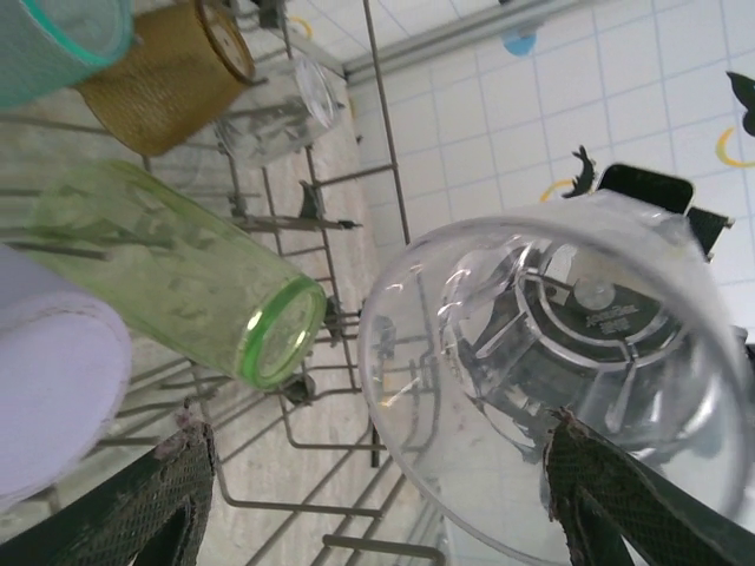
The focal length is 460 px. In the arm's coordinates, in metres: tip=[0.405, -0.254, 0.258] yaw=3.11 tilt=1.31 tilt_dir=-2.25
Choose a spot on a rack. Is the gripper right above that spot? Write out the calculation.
Rack: at (284, 413)
Going straight down, the gripper lands at: (75, 455)
Error right in the picture ≈ 0.299 m
Error up in the picture ≈ 0.055 m
Picture right, in the arm's axes = (cos(yaw), sin(yaw)) = (cos(3.11), sin(3.11)) = (-1.000, 0.032)
Picture up, in the arm's axes = (-sin(yaw), cos(yaw)) = (-0.032, -1.000)
Move = error right × picture right + error up × picture up = 0.299 × (-1.000, 0.032) + 0.055 × (-0.032, -1.000) = (-0.301, -0.045) m
Target = tip + move = (0.405, -0.254) + (-0.301, -0.045) = (0.104, -0.299) m
Length of the move = √((-0.301)² + (-0.045)²) = 0.304 m
Lined up (within 0.02 m)? 0.304 ≥ 0.02, so no
